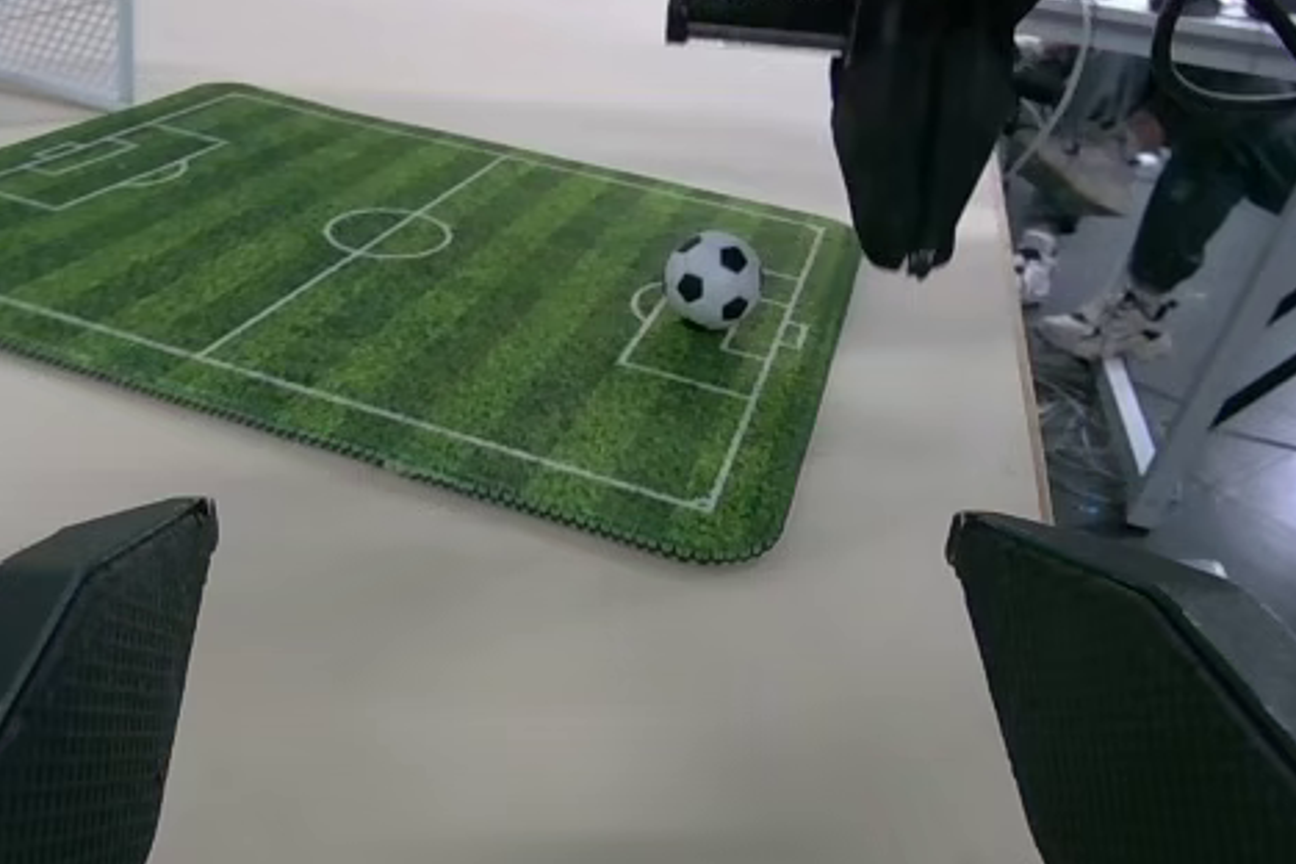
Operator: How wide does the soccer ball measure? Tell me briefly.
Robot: Somewhere near 22mm.
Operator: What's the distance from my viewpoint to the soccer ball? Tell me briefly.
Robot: Somewhere near 251mm.
